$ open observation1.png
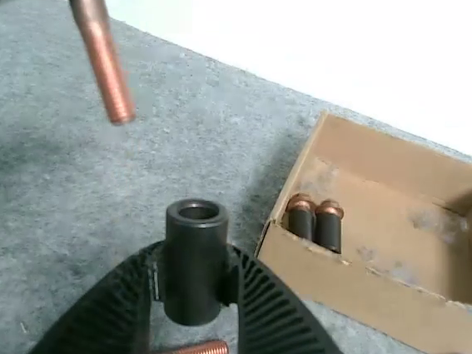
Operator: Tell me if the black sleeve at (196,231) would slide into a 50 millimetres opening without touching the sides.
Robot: yep
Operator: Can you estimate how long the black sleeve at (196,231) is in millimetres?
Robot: 38 millimetres
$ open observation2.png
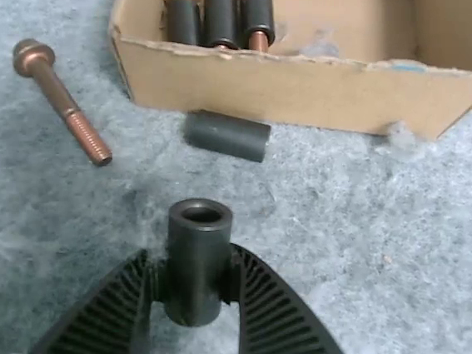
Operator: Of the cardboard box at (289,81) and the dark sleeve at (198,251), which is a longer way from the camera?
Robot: the cardboard box
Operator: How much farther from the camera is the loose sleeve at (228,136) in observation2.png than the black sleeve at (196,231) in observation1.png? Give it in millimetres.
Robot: 63 millimetres
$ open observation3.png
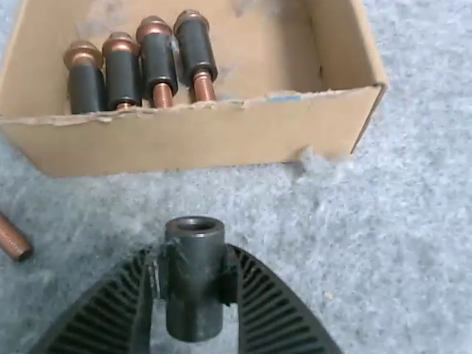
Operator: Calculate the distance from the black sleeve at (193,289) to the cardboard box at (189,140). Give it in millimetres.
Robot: 67 millimetres
